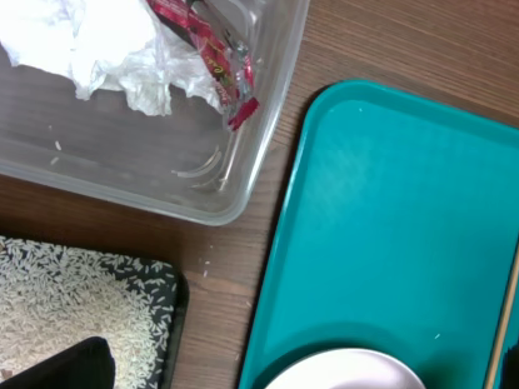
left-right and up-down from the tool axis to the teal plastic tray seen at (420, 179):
103 mm right; 62 mm down.
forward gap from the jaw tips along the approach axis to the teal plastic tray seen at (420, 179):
282 mm.
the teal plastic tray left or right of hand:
Right.
